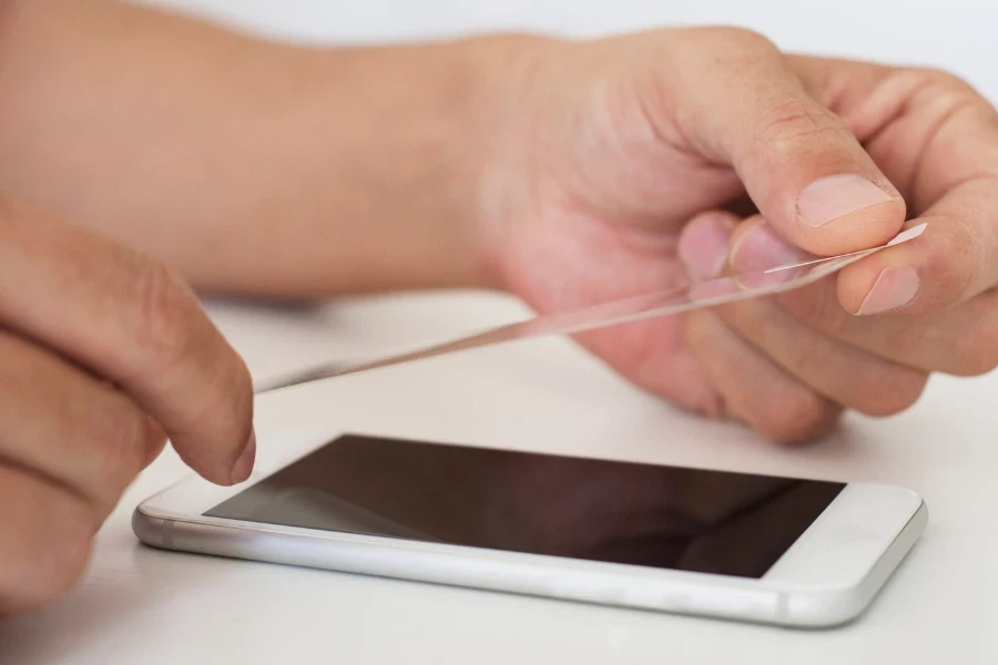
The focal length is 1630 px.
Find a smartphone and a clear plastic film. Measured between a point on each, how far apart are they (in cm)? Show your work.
Smartphone: at (559, 528), depth ≈ 27.6 cm
Clear plastic film: at (618, 313), depth ≈ 30.3 cm
Offset in the image plane ≈ 3.9 cm
Depth offset = 30.3 - 27.6 = 2.7 cm
Distance = √(offset in the image plane² + depth offset²) = √(3.9² + 2.7²) = 4.7 cm
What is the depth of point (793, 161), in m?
0.298
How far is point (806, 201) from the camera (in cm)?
29.4
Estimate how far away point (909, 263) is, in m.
0.281
